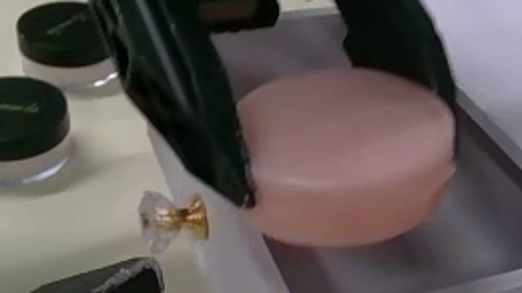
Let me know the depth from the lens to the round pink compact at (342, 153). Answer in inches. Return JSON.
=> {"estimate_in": 6.7}
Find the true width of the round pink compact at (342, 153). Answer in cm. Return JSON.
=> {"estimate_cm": 4.6}
